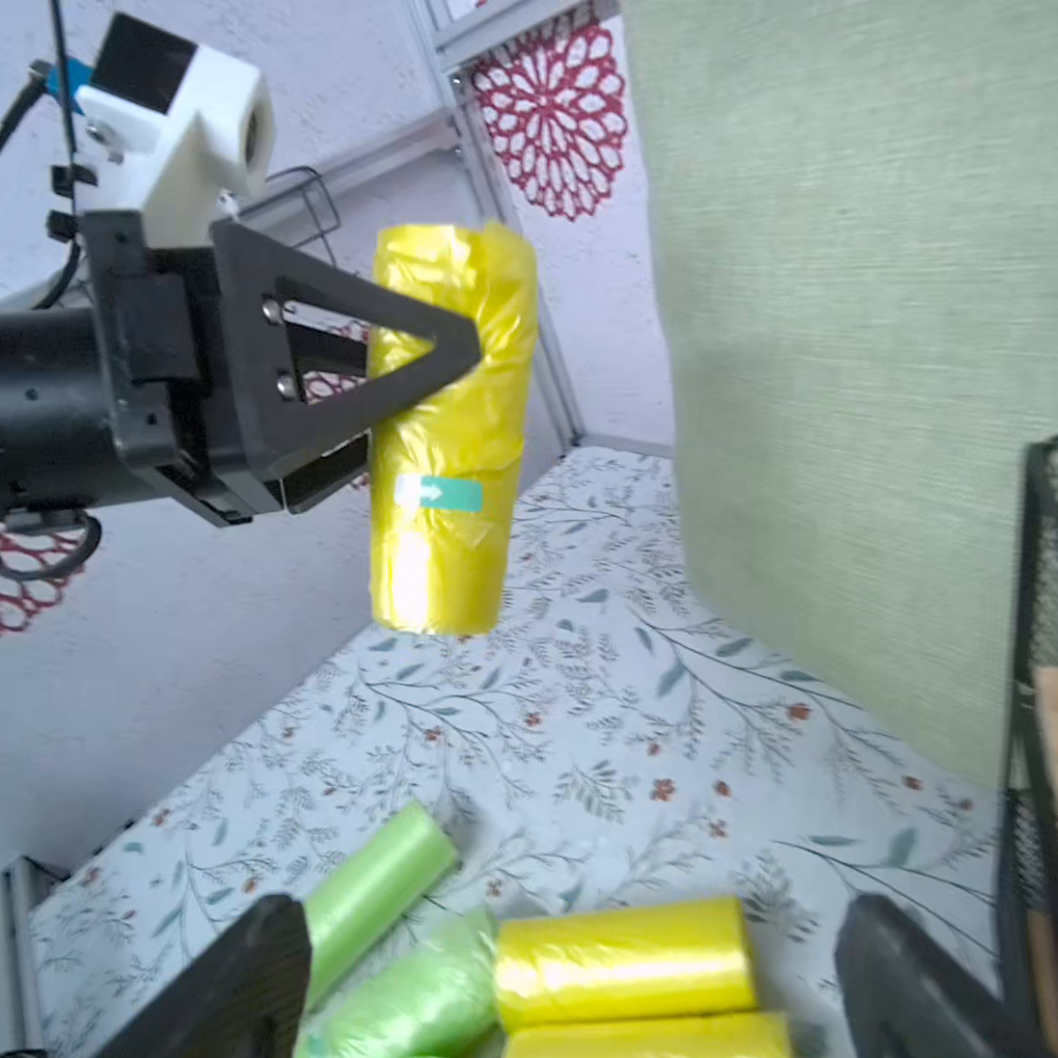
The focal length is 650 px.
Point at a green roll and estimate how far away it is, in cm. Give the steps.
Position in the image: (382, 878)
Edge pixels: (331, 874), (389, 930)
Apparent span = sqrt((389 - 331)^2 + (930 - 874)^2) = 81 px
True span ≈ 5.0 cm
Depth = focal length * true span / apparent span = 650 * 5.0 / 81 = 40.1 cm
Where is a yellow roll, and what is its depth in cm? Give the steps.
Position in the image: (633, 962)
Edge pixels: (496, 980), (749, 952)
Apparent span = sqrt((749 - 496)^2 + (980 - 952)^2) = 255 px
True span ≈ 13.0 cm
Depth = focal length * true span / apparent span = 650 * 13.0 / 255 = 33.1 cm
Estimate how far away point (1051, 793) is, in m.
0.200
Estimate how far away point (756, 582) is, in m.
0.405
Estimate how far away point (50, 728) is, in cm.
60.4
